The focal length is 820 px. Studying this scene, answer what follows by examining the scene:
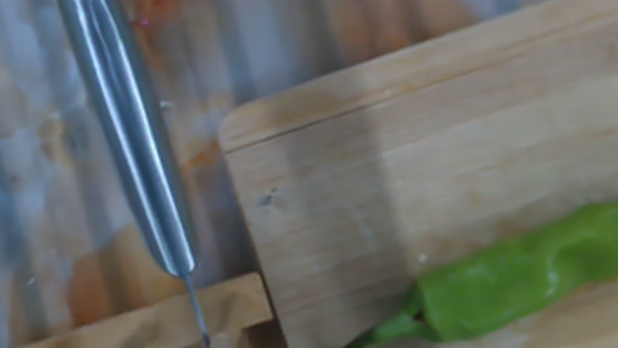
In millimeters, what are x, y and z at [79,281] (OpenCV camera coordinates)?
(-105, 49, 370)

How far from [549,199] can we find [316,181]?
0.098m

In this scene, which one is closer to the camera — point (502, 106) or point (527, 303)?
point (527, 303)

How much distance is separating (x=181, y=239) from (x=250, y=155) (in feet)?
0.285

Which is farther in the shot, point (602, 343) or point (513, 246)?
point (602, 343)

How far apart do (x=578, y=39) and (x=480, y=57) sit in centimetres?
4.1

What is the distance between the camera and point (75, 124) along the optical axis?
1.218 ft

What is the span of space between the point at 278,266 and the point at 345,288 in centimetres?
3.0

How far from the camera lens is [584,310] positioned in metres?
0.353

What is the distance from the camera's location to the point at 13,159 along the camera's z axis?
371 mm

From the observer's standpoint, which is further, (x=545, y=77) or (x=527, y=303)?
(x=545, y=77)

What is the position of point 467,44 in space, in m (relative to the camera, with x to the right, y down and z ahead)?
(0.067, -0.055, 0.356)

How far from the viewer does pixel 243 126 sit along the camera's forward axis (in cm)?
35.5

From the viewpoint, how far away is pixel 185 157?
37.1cm

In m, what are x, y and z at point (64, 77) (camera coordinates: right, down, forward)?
(-0.112, -0.044, 0.372)

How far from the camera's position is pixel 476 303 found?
1.059ft

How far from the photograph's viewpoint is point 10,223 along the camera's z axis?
37.0 cm

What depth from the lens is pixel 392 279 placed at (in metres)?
0.354

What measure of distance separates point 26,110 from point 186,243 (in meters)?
0.140

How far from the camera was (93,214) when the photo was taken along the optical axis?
37.0cm

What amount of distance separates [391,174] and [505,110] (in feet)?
0.179
